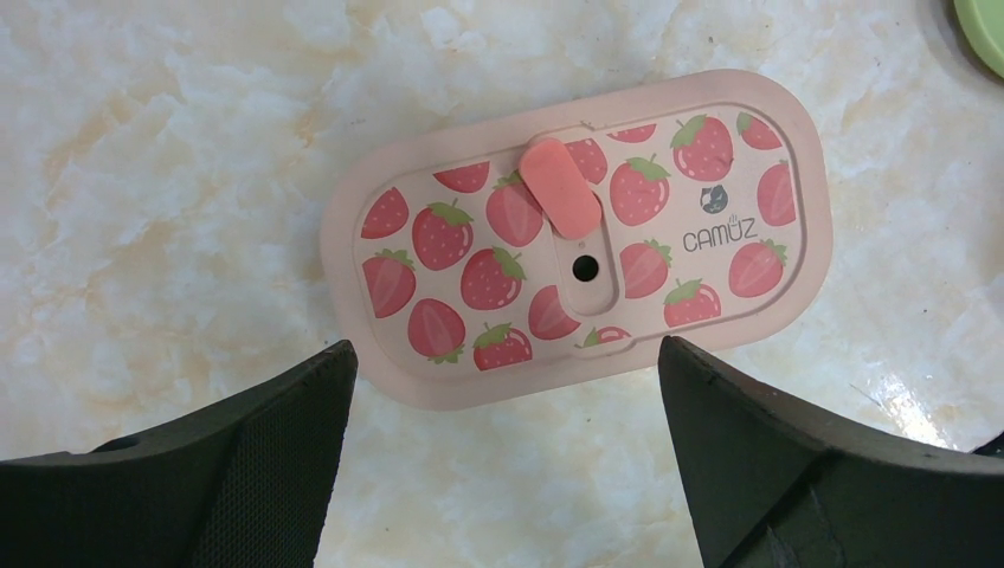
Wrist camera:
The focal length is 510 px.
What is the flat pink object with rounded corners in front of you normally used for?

Covering a container

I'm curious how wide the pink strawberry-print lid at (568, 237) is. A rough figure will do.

4 in

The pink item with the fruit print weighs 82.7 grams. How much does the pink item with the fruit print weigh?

The pink item with the fruit print weighs 82.7 grams.

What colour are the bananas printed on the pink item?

They're red strawberries, not bananas

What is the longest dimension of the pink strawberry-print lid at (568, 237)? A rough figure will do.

7 in

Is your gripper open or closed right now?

Open

